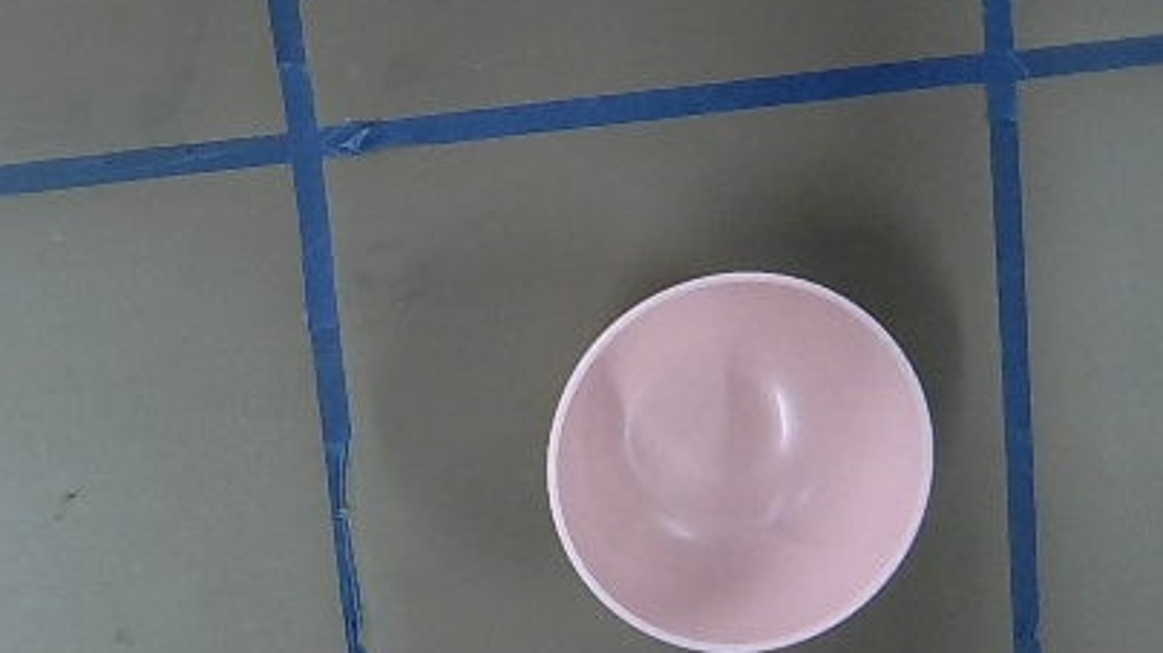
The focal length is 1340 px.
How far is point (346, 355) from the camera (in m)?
0.45
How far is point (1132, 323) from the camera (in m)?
0.46
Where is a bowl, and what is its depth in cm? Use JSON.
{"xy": [738, 432], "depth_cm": 45.9}
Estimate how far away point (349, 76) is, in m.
0.44
